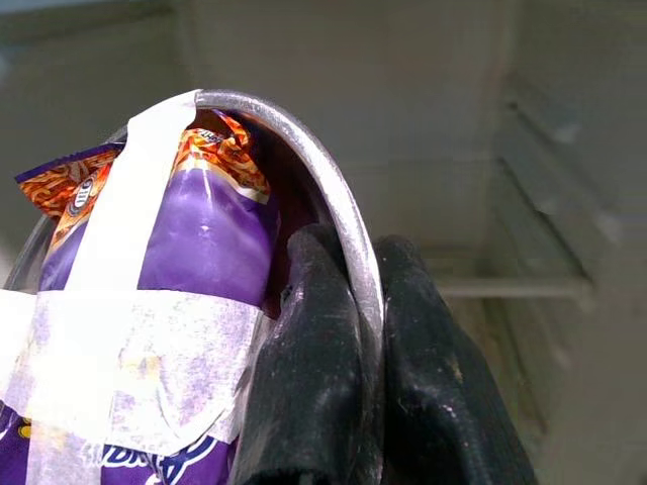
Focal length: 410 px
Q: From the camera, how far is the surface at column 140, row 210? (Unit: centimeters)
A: 10.8 centimeters
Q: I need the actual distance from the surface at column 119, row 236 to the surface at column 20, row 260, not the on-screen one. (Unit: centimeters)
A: 8.0 centimeters
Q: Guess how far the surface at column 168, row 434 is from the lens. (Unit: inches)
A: 3.5 inches
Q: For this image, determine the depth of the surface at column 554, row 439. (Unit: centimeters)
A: 35.8 centimeters
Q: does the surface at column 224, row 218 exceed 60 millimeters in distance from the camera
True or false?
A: true
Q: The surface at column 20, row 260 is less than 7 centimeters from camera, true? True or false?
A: false
